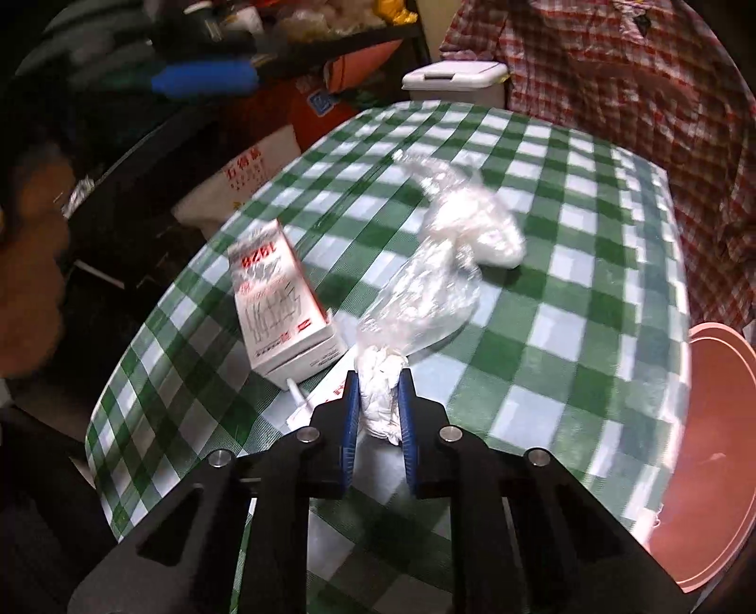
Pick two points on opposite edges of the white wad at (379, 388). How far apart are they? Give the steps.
True size ≈ 4.1 cm
Edges: (375, 437), (383, 348)
Apparent size = √((383 − 375)² + (437 − 348)²) = 89 px
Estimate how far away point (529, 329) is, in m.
0.156
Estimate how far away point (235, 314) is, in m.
0.220
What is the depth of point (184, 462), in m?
0.154
